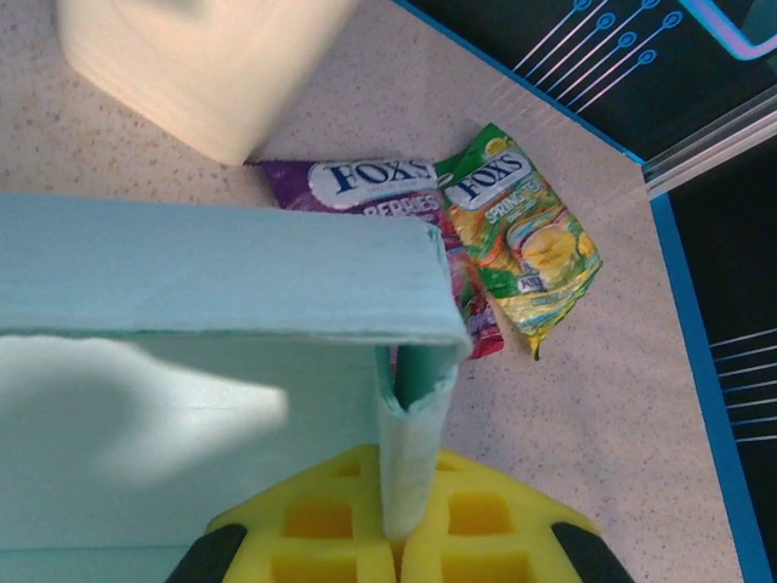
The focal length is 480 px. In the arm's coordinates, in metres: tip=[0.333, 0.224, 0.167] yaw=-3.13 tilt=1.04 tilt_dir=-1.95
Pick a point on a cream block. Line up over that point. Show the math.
Cream block: at (206, 61)
Spot straight below the gripper: (206, 508)
Error right in the picture ≈ -0.047 m
Error up in the picture ≈ 0.186 m
Picture right, in the arm's axes = (cos(yaw), sin(yaw)) = (cos(-3.13), sin(-3.13)) = (-1.000, -0.012)
Picture up, in the arm's axes = (-sin(yaw), cos(yaw)) = (0.012, -1.000)
Move = error right · picture right + error up · picture up = -0.047 · (-1.000, -0.012) + 0.186 · (0.012, -1.000) = (0.049, -0.185) m
Target = tip + move = (0.333, 0.224) + (0.049, -0.185) = (0.382, 0.039) m
Distance to move = √(0.049² + (-0.185)²) = 0.191 m
Lined up before the move (within 0.02 m)? 0.191 ≥ 0.02, so no
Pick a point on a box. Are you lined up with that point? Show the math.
Box: at (219, 267)
Spot straight below the gripper: (206, 508)
Error right in the picture ≈ -0.044 m (as if seen from straight overhead; perspective puts the point's pixel right of the landing spot)
Error up in the picture ≈ 0.020 m
Picture right, in the arm's axes = (cos(yaw), sin(yaw)) = (cos(-3.13), sin(-3.13)) = (-1.000, -0.012)
Picture up, in the arm's axes = (-sin(yaw), cos(yaw)) = (0.012, -1.000)
Move = error right · picture right + error up · picture up = -0.044 · (-1.000, -0.012) + 0.020 · (0.012, -1.000) = (0.044, -0.019) m
Target = tip + move = (0.333, 0.224) + (0.044, -0.019) = (0.377, 0.205) m
Distance to move = √(0.044² + (-0.019)²) = 0.048 m
Lined up (within 0.02 m)? 0.048 ≥ 0.02, so no
